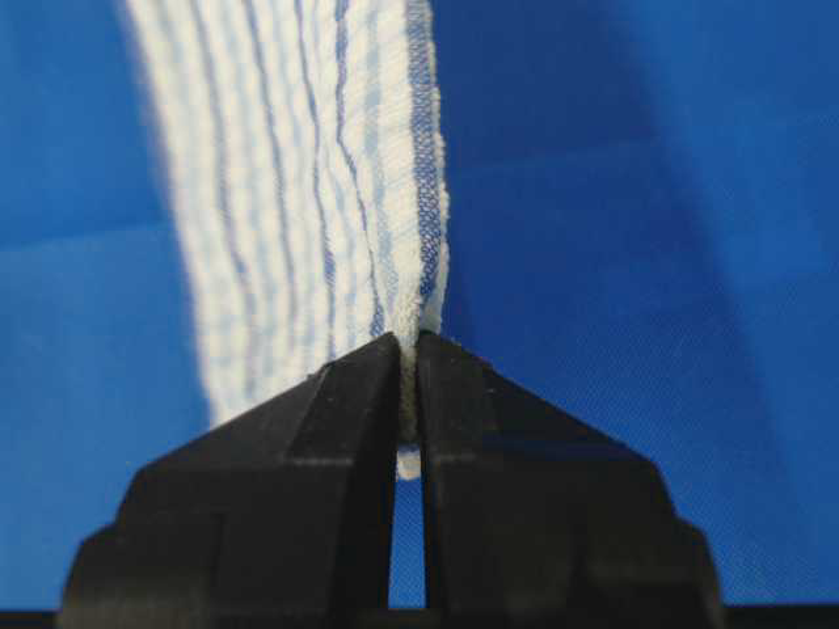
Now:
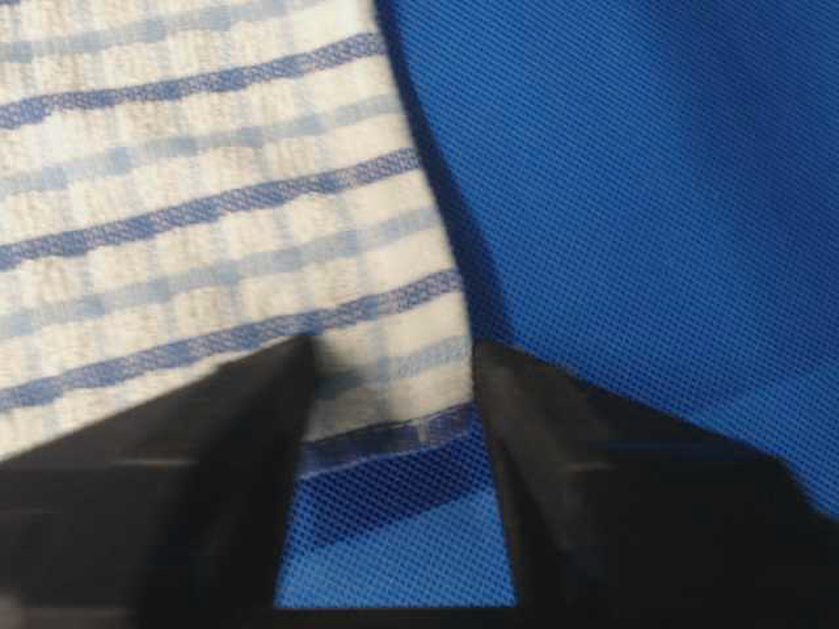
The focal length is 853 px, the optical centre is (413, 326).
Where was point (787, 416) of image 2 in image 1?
out of view
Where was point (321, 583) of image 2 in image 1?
out of view
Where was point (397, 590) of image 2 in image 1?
out of view
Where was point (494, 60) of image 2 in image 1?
out of view
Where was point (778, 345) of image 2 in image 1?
out of view
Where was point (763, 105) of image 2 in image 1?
out of view
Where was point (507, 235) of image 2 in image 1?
out of view
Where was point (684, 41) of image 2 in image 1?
out of view
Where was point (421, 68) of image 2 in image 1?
out of view
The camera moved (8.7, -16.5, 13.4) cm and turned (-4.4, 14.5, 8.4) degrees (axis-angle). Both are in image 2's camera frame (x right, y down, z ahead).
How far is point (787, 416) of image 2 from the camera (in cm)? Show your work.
Match in image 1: out of view, so can't triangulate
Estimated depth ≈ 18.9 cm
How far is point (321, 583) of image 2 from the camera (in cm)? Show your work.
Match in image 1: out of view, so can't triangulate
Estimated depth ≈ 17.1 cm
